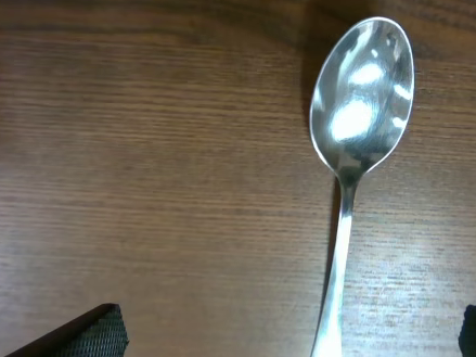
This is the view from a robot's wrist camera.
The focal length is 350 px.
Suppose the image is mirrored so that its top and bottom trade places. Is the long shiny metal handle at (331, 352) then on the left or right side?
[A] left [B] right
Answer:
[B] right
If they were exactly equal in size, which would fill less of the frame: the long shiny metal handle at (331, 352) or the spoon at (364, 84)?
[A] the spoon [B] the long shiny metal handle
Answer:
[B] the long shiny metal handle
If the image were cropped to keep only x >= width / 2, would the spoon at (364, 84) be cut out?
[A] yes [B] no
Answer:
[B] no
